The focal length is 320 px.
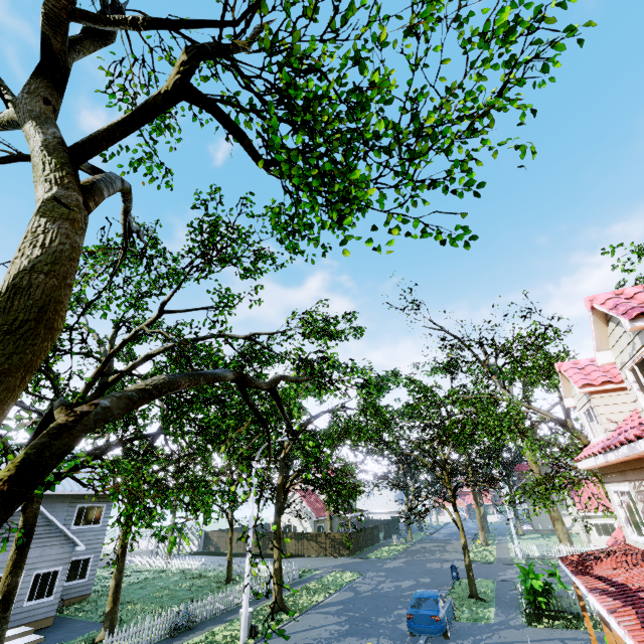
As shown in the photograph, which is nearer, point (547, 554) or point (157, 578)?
point (157, 578)

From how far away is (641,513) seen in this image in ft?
28.2

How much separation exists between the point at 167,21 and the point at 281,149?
2.50m

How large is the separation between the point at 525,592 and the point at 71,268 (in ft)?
74.7

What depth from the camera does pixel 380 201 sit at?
366cm

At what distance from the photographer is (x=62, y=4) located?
12.1 feet

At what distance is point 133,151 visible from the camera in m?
6.38

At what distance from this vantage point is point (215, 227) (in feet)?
30.2

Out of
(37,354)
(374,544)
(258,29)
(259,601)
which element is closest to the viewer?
(37,354)

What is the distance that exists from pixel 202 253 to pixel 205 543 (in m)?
47.1

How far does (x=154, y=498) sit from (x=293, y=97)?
1050cm

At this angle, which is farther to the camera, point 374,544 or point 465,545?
point 374,544

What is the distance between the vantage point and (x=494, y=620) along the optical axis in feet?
52.3

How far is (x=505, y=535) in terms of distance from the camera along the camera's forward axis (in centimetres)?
4653

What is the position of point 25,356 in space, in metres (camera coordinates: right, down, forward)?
(-1.95, 0.23, 2.12)

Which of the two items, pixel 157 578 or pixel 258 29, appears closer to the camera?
pixel 258 29

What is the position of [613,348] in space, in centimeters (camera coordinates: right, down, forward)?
(702, 64, 776)

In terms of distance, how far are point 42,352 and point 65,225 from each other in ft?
3.55

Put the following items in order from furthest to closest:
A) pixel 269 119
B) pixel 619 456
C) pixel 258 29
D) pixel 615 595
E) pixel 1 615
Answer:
pixel 1 615 → pixel 619 456 → pixel 615 595 → pixel 258 29 → pixel 269 119

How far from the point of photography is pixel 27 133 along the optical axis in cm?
314

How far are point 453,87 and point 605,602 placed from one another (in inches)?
384

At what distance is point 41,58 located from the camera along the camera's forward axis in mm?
3625

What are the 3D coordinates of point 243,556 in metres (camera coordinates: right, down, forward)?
(-9.15, 27.20, 37.28)
